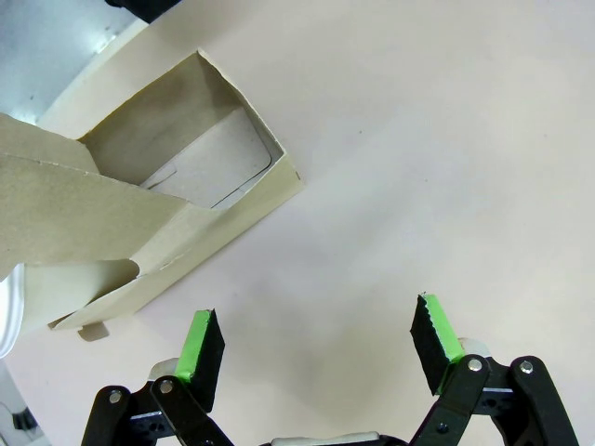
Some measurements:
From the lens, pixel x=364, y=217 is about 236 mm away.
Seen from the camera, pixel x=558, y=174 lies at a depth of 214 mm.
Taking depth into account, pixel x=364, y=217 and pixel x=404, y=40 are 153 mm apart.
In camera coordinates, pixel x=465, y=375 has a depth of 79 mm.
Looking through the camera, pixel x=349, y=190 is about 239 mm away.
